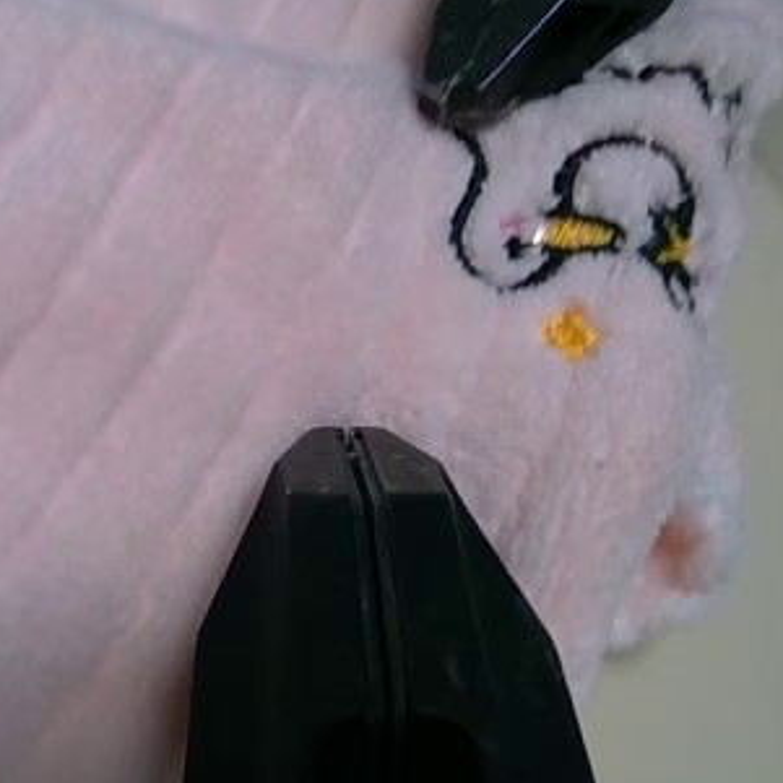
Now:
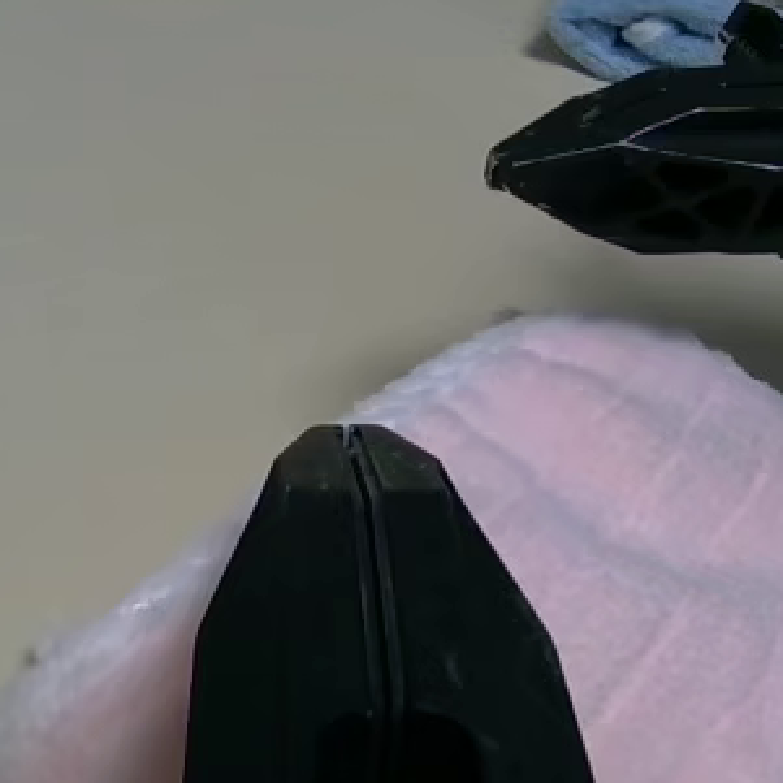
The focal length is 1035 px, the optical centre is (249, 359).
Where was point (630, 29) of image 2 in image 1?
out of view
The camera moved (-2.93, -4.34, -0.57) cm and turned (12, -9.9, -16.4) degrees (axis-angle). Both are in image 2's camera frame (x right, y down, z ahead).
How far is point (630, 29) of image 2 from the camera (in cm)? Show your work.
Same point in image 1: out of view, so can't triangulate
Depth by eye ≈ 38.7 cm
